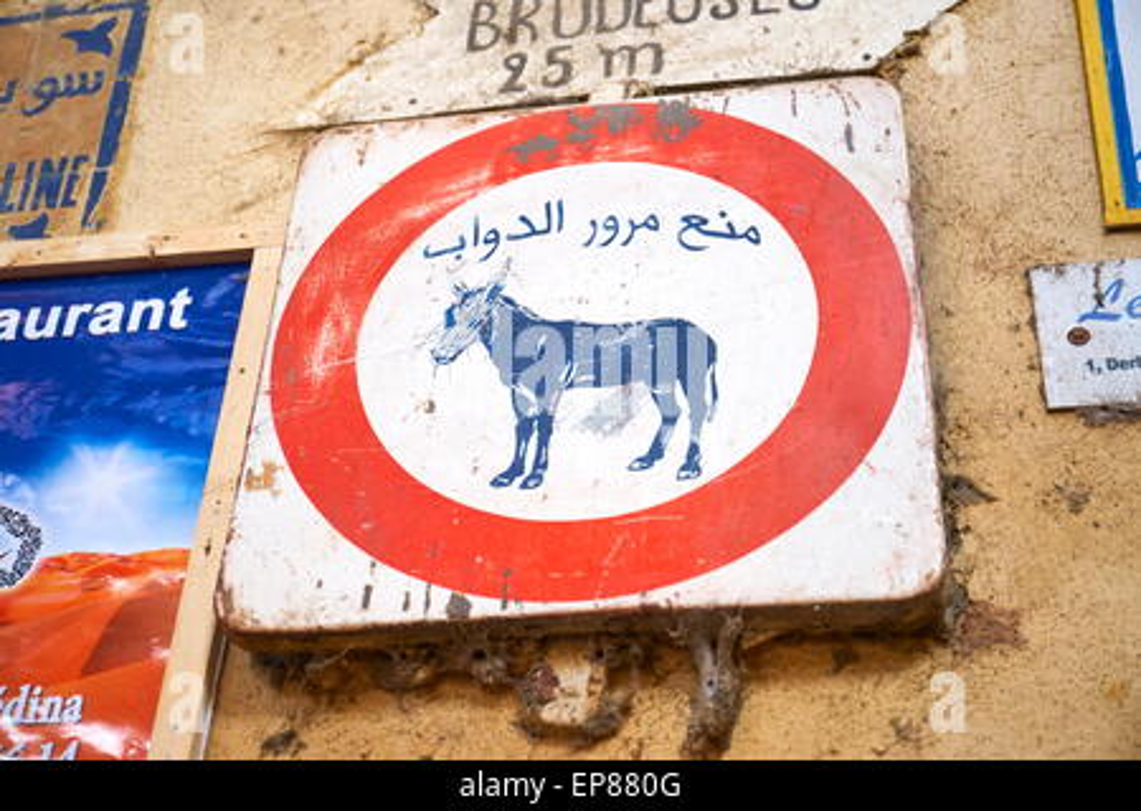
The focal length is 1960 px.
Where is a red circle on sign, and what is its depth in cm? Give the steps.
Location: (637, 536)
Opposite edges: (277, 434), (906, 297)
Size in the image = √((906 − 277)² + (434 − 297)²) = 644 px
True size ≈ 46.0 cm
Distance from the camera = focal length × true size ÷ size in the image = 1960 × 46.0 ÷ 644 = 140.0 cm
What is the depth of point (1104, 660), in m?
1.30
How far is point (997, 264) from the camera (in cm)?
145.6
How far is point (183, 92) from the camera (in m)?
1.74
